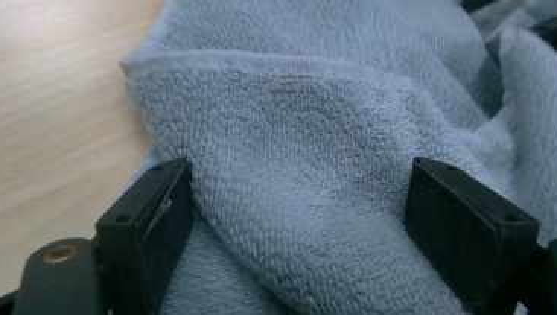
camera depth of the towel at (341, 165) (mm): 107
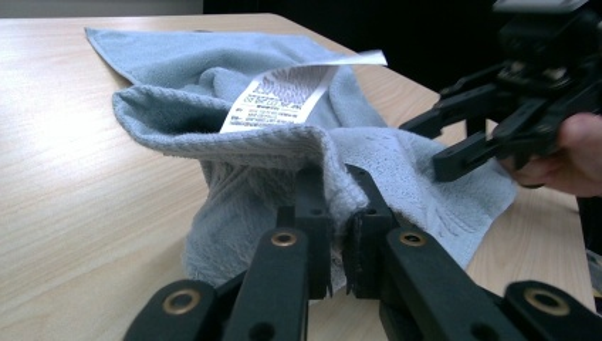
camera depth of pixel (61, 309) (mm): 145
